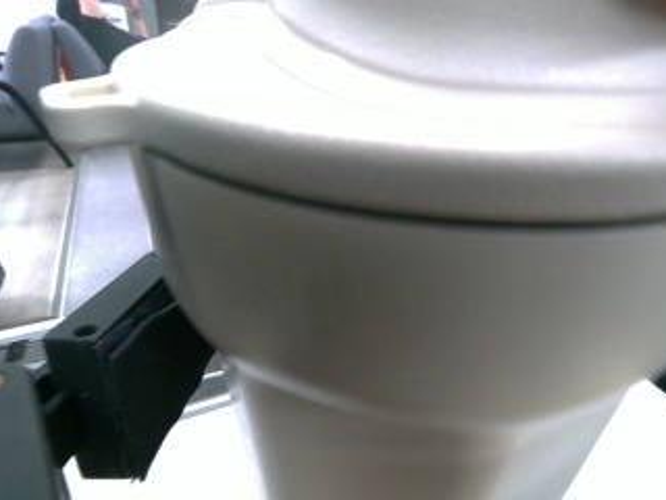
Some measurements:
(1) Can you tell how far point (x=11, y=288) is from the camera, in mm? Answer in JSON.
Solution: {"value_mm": 1747}
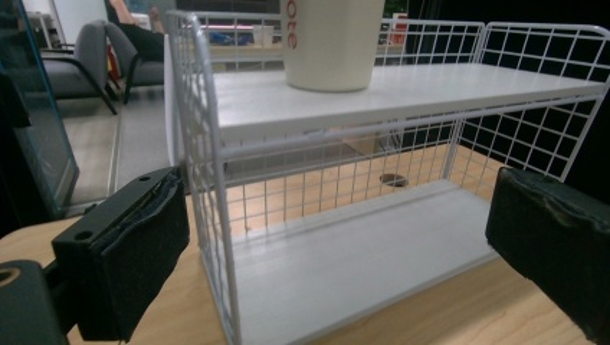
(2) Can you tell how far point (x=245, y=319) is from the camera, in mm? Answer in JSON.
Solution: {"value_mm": 279}
